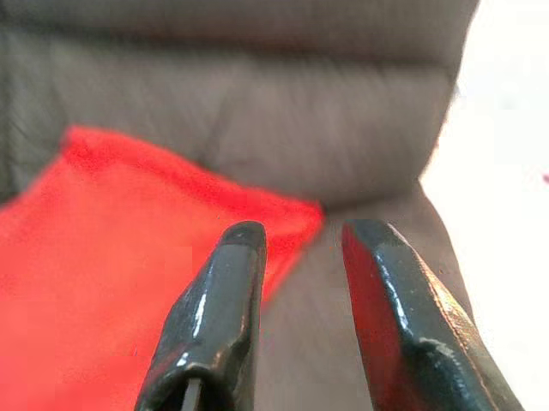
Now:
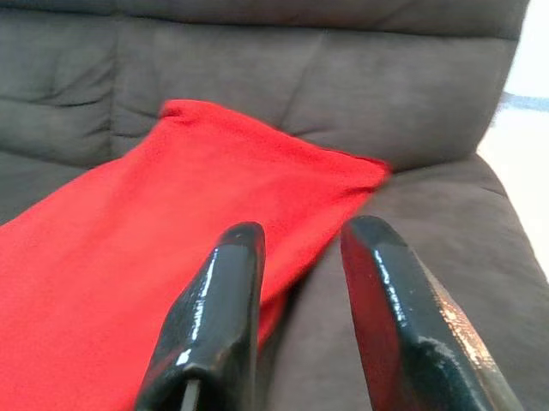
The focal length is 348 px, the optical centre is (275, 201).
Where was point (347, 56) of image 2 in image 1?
[274, 81]
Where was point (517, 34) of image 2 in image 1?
[457, 62]
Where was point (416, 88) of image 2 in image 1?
[350, 121]
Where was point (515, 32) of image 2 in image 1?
[454, 60]
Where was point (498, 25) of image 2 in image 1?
[437, 51]
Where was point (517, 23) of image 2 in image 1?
[458, 49]
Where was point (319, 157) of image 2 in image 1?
[244, 199]
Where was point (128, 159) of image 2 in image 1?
[3, 214]
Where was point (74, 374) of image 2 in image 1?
out of view
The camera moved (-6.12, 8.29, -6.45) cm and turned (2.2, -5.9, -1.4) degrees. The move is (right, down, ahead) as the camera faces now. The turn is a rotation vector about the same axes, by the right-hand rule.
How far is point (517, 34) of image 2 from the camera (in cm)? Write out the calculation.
In image 1: (457, 62)
Lens distortion: small
Without the rotation = (457, 62) rotated by (-2.2, 5.9, 1.4) degrees = (506, 74)
Shift in y = 74 - 34 = 40 px
Pixels from centre = 74 - 201 = -127 px
Depth = (focal length * move down - pixels from centre * move ahead) / shift = (348 * 8.29 - (-127) * (-6.45)) / 40 = (2884.92 - 819.15) / 40 = 2065.77 / 40 = 51.6 cm
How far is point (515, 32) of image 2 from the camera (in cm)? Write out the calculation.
In image 1: (454, 60)
Lens distortion: small
Without the rotation = (454, 60) rotated by (-2.2, 5.9, 1.4) degrees = (502, 72)
Shift in y = 72 - 32 = 40 px
Pixels from centre = 72 - 201 = -129 px
Depth = (focal length * move down - pixels from centre * move ahead) / shift = (348 * 8.29 - (-129) * (-6.45)) / 40 = (2884.92 - 832.05) / 40 = 2052.87 / 40 = 51.3 cm
